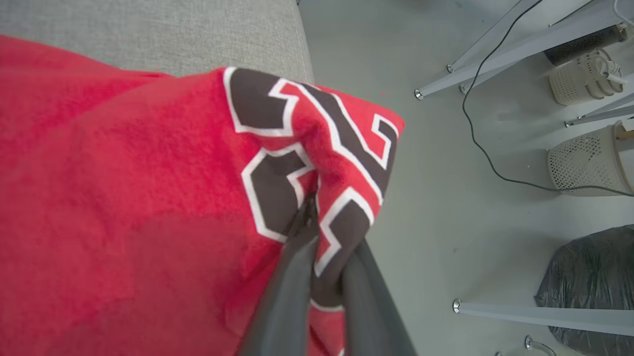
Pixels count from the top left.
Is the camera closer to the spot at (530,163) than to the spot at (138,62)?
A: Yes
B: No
B: No
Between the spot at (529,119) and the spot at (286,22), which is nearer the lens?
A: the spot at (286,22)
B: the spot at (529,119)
A: the spot at (286,22)
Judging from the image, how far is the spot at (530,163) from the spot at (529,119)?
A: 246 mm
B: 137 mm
A: 246 mm
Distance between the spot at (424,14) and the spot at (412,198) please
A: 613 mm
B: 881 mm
B: 881 mm
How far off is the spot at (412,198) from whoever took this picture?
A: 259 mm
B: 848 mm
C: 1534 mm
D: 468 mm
B: 848 mm
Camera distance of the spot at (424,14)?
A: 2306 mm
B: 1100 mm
B: 1100 mm
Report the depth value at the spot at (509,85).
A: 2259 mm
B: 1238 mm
B: 1238 mm
